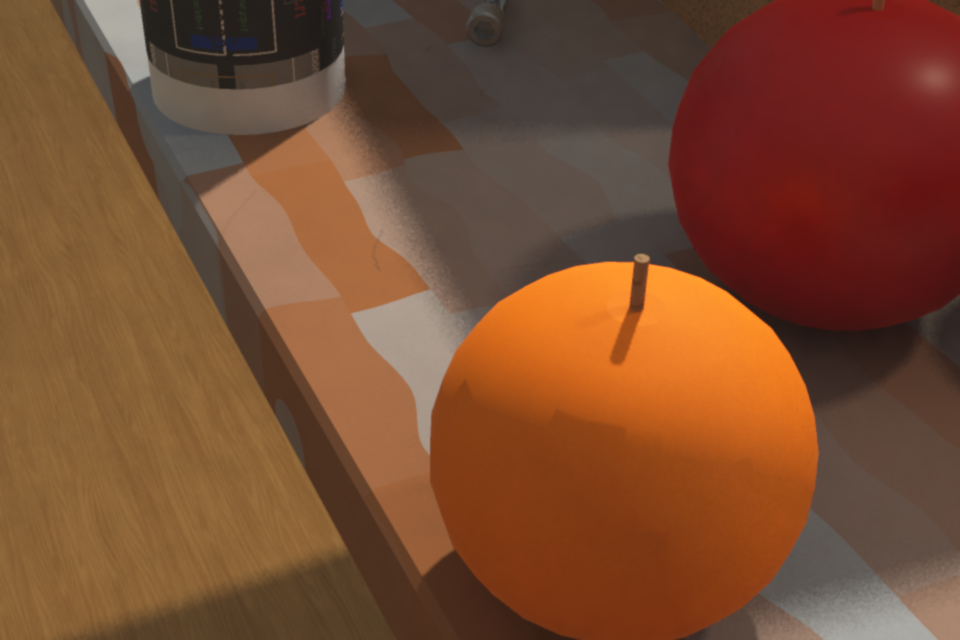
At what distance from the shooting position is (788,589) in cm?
26.8

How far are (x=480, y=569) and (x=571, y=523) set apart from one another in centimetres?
2.6

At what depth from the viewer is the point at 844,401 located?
314 millimetres

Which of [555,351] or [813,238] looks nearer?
[555,351]

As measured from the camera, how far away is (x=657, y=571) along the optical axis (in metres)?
0.221

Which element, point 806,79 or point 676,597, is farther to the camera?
point 806,79

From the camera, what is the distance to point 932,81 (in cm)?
28.8

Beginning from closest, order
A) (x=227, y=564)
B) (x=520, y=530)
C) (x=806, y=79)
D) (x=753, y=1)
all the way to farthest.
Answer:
(x=520, y=530)
(x=806, y=79)
(x=753, y=1)
(x=227, y=564)

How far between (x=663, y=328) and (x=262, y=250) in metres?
0.157

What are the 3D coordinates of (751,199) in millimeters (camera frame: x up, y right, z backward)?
(26, 59, -298)

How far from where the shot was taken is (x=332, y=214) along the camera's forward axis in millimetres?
372

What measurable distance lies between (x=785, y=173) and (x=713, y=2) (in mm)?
177

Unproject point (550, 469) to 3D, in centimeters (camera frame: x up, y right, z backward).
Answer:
(-2.4, 1.1, -22.0)

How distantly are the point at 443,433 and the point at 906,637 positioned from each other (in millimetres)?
98

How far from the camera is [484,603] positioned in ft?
0.864

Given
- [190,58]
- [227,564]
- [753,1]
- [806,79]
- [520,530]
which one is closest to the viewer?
[520,530]

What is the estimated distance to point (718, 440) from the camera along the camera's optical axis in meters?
0.219

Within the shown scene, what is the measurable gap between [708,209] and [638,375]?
9.8 cm

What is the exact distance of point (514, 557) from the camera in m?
0.227

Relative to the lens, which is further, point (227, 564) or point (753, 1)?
point (227, 564)

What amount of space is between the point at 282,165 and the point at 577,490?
20.1cm

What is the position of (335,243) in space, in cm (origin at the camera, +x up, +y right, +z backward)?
(2.0, -3.8, -36.1)

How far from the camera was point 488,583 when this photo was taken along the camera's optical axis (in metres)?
0.240
